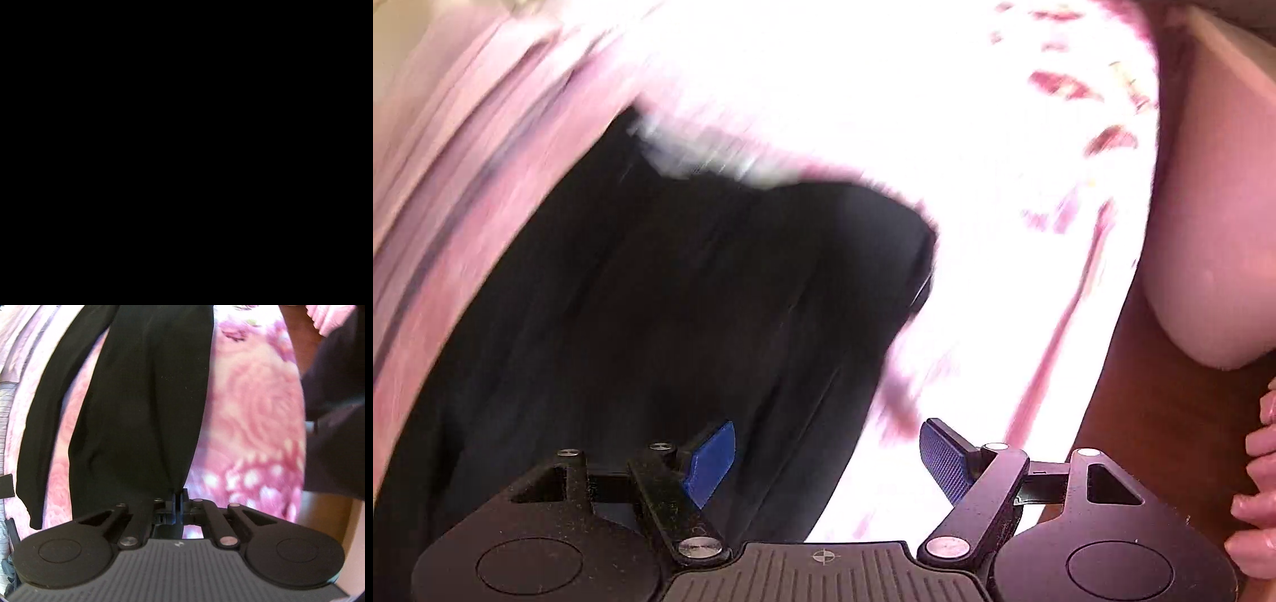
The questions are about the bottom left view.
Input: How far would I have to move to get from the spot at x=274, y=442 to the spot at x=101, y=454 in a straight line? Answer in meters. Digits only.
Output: 0.198
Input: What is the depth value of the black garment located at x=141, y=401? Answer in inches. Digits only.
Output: 7.1
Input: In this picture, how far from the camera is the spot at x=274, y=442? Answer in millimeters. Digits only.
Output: 166
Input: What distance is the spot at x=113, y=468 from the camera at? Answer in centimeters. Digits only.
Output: 18.1
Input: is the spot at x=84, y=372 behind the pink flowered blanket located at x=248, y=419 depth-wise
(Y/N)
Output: Y
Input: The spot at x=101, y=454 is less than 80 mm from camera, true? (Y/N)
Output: N
